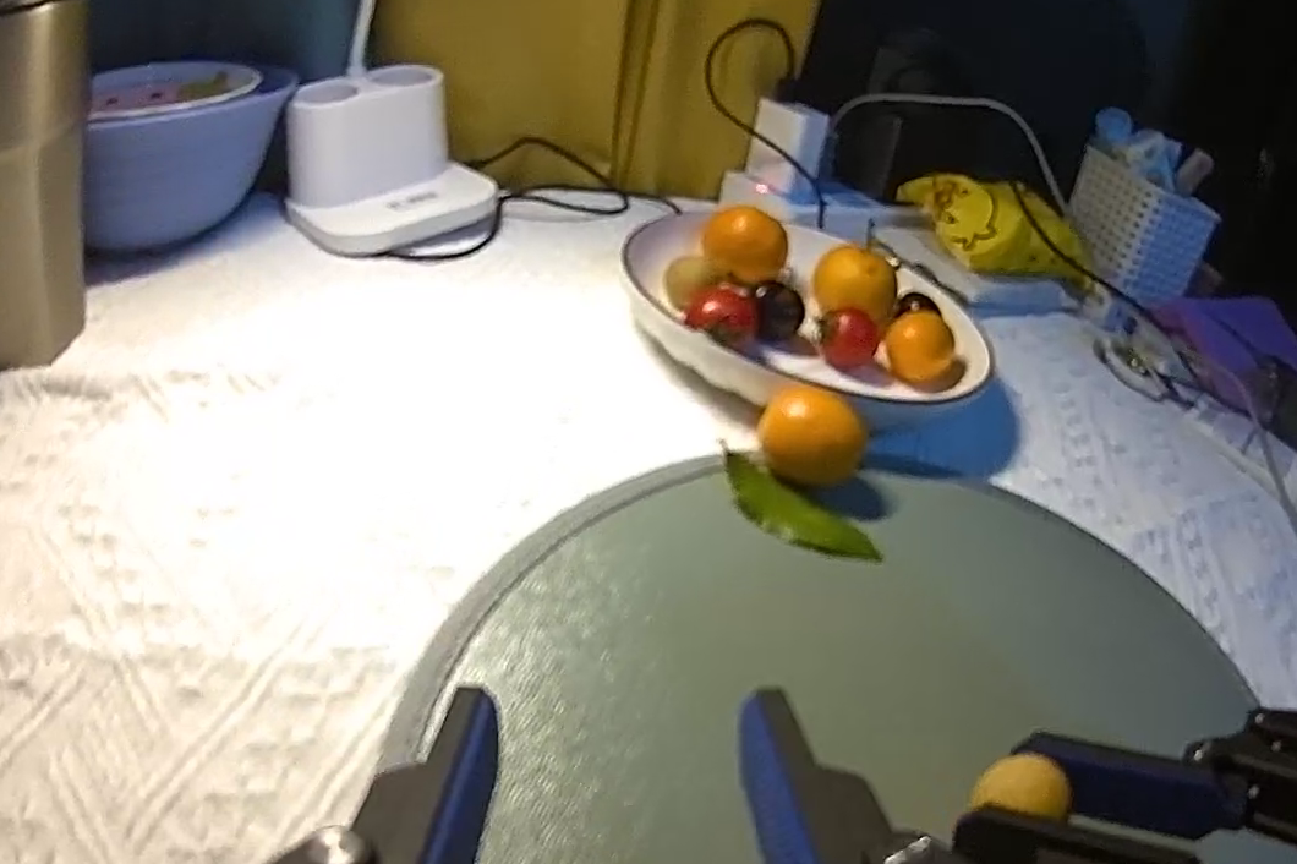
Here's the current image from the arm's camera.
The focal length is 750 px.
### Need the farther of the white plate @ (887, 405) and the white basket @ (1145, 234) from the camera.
the white basket

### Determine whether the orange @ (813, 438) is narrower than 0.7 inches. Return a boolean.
false

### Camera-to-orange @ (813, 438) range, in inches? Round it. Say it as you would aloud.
nine inches

